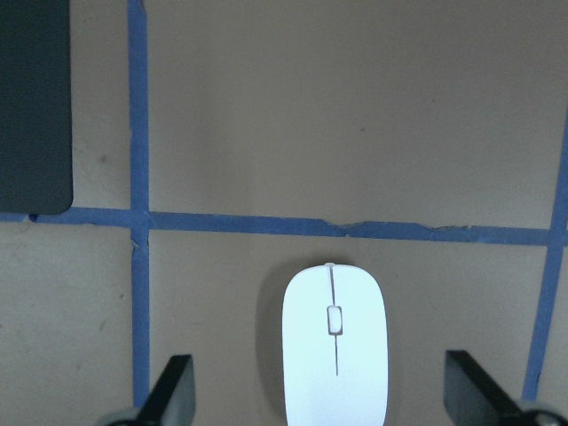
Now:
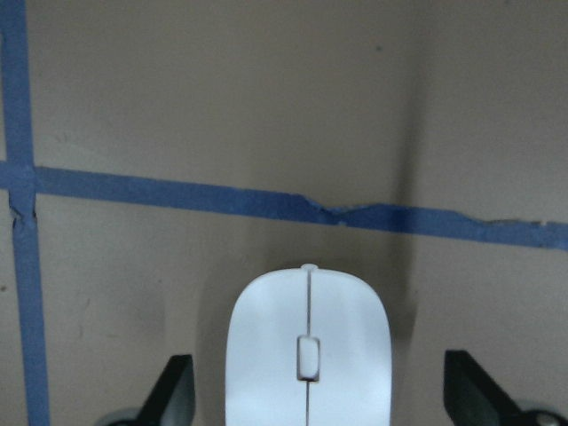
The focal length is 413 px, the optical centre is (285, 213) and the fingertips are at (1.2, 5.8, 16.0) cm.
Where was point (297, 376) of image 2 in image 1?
[329, 332]
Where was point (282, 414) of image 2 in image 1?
[320, 358]
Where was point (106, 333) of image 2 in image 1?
[193, 321]
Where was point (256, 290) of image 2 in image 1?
[298, 280]
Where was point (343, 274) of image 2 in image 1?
[351, 266]
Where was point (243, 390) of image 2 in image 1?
[294, 344]
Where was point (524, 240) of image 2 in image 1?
[459, 238]
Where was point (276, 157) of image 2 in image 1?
[305, 196]
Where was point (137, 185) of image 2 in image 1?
[216, 219]
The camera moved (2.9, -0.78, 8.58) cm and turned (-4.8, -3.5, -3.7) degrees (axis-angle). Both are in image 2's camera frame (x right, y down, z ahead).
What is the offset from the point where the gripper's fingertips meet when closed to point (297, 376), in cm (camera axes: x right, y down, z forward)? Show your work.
Same point in image 1: (329, 332)
Lens distortion: small
Corrected for the turn = (329, 332) rotated by (4.8, 3.5, 3.7) degrees = (347, 299)
Disparity in y = 299 - 376 = -77 px
Pixels from centre = 299 - 213 = 86 px
Depth = (focal length * move down - pixels from centre * move ahead) / disparity = (413 * (-0.78) - 86 * 8.58) / (-77) = (-322.14 - 737.88) / (-77) = -1060.02 / (-77) = 13.8 cm
Right of the camera = (x - centre x) * depth / focal length = (297 - 285) * 13.8 / 413 = 0.4 cm
Down from the camera = (y - centre y) * depth / focal length = (376 - 213) * 13.8 / 413 = 5.4 cm
Offset = (right, down, depth) - fingertips = (0.4, 5.4, 13.8) - (1.2, 5.8, 16.0) = (-0.8, -0.4, -2.2) cm
Between the fingers? yes
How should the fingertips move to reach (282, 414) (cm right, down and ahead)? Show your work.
Same point in image 1: (320, 358)
Lens distortion: small
Corrected for the turn = (320, 358) rotated by (4.8, 3.5, 3.7) degrees = (336, 324)
Disparity in y = 324 - 414 = -90 px
Pixels from centre = 324 - 213 = 111 px
Depth = (focal length * move down - pixels from centre * move ahead) / disparity = (413 * (-0.78) - 111 * 8.58) / (-90) = (-322.14 - 952.38) / (-90) = -1274.52 / (-90) = 14.2 cm
Right of the camera = (x - centre x) * depth / focal length = (282 - 285) * 14.2 / 413 = -0.1 cm
Down from the camera = (y - centre y) * depth / focal length = (414 - 213) * 14.2 / 413 = 6.9 cm
Offset = (right, down, depth) - fingertips = (-0.1, 6.9, 14.2) - (1.2, 5.8, 16.0) = (-1.3, 1.1, -1.8) cm
Between the fingers? yes
